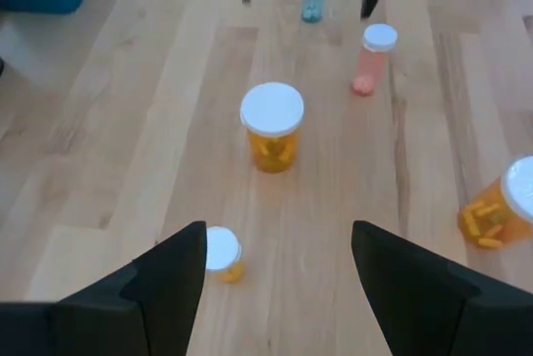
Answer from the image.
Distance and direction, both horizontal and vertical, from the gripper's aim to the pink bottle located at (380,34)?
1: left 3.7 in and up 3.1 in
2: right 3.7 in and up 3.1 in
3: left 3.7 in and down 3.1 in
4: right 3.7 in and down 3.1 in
2
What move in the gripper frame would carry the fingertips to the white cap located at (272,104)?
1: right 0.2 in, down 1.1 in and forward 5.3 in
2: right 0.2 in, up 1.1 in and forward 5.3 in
2
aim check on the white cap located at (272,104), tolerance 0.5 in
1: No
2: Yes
1
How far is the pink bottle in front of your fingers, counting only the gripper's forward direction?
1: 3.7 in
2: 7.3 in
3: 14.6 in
2
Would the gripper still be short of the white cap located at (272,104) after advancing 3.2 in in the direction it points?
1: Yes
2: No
1
